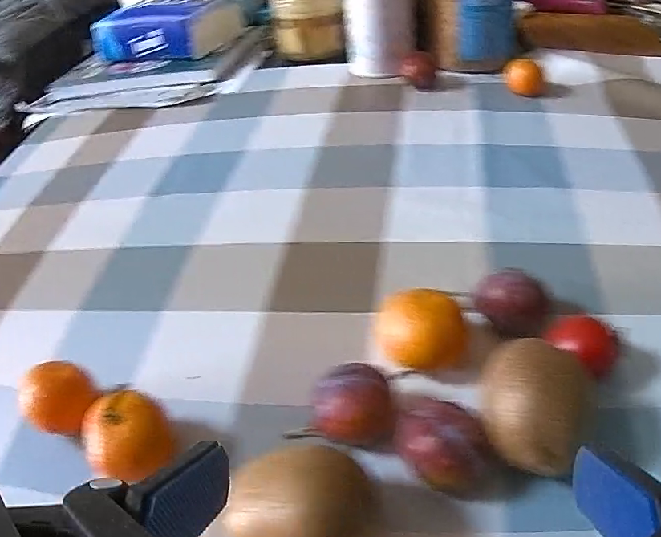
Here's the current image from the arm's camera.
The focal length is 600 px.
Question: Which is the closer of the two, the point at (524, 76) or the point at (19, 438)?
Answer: The point at (19, 438).

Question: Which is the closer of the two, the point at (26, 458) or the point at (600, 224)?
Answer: The point at (26, 458).

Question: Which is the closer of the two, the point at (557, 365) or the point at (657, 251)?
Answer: The point at (557, 365).

